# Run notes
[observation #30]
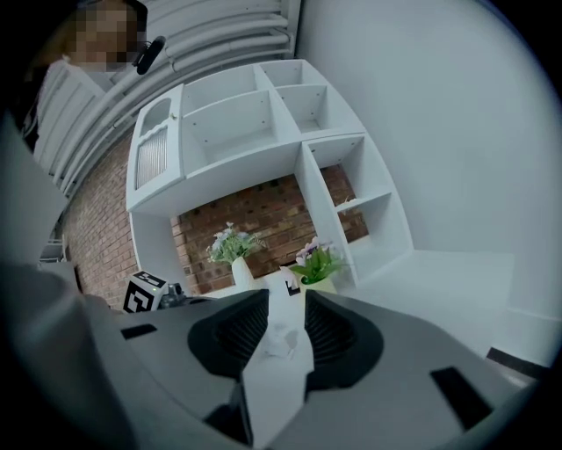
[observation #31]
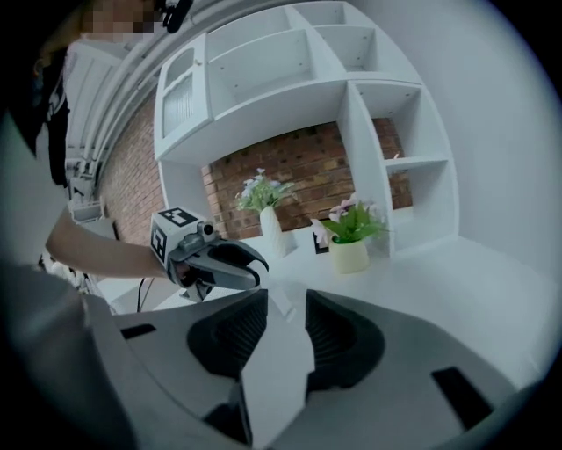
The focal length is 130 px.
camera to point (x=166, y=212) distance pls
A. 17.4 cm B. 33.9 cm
A.
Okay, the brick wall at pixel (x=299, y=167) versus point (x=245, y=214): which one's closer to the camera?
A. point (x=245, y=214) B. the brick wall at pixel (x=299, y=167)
B.
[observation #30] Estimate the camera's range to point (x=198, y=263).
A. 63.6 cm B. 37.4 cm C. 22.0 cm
A.
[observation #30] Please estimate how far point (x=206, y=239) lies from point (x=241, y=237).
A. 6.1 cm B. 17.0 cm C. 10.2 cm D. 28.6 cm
D.
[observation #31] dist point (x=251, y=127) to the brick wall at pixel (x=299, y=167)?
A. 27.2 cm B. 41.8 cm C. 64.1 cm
A.
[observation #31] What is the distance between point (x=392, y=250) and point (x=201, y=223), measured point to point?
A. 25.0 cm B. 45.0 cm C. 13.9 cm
B.
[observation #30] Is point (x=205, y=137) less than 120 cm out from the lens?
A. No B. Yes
B.
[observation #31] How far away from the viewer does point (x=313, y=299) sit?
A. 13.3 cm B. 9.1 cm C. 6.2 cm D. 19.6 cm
B.
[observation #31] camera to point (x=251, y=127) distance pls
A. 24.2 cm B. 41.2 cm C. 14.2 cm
B.
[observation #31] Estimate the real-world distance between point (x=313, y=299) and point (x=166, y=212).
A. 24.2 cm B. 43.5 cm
A.
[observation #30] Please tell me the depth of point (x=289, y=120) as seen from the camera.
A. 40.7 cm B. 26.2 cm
A.
